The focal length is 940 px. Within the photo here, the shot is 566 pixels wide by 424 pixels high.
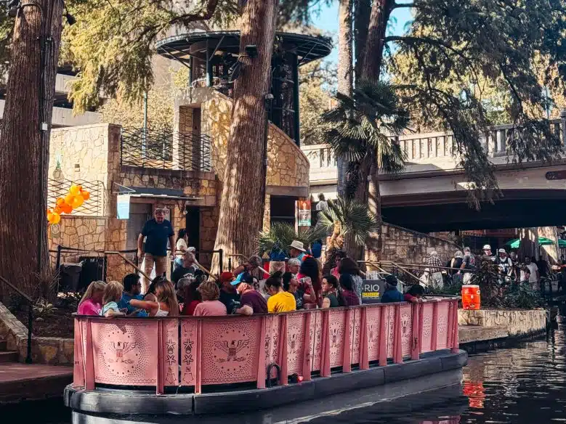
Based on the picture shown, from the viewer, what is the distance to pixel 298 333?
1198 cm

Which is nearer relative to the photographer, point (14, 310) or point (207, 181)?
point (14, 310)

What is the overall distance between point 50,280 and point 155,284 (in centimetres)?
601

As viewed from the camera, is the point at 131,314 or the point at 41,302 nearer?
the point at 131,314

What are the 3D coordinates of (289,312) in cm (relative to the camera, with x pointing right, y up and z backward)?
(8, -124, -1164)

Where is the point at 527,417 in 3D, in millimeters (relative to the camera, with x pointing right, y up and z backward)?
(3416, -2874, -13148)

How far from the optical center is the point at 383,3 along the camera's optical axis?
28.4m

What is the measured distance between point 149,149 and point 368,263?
8.29 meters

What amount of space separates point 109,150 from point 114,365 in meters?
14.7

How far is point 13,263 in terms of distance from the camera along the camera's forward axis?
16953mm

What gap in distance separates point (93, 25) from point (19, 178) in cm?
1140

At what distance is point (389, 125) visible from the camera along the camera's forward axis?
79.2 ft

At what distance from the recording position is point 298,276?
14.1 metres

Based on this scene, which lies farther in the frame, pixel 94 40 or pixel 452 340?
pixel 94 40

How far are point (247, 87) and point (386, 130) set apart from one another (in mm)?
6577

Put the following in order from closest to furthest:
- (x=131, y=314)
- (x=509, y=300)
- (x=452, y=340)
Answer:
1. (x=131, y=314)
2. (x=452, y=340)
3. (x=509, y=300)

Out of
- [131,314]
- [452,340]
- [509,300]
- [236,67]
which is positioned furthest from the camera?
[509,300]

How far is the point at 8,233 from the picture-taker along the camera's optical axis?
17.1 metres

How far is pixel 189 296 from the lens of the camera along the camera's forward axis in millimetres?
11758

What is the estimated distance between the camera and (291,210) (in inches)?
1256

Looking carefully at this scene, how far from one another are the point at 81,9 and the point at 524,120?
1342 cm

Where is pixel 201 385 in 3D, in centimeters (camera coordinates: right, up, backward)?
(-93, -198, -1072)

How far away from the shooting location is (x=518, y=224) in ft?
152
